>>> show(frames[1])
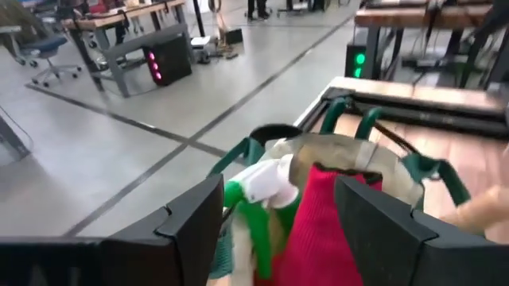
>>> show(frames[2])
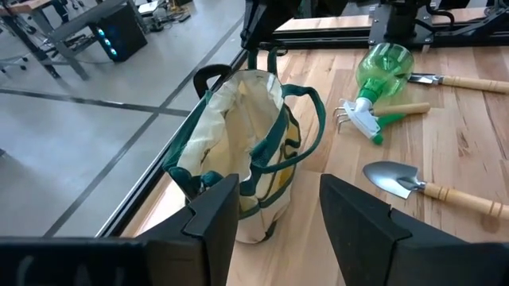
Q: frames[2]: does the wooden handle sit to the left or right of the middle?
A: right
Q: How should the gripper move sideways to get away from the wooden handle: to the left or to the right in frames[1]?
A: left
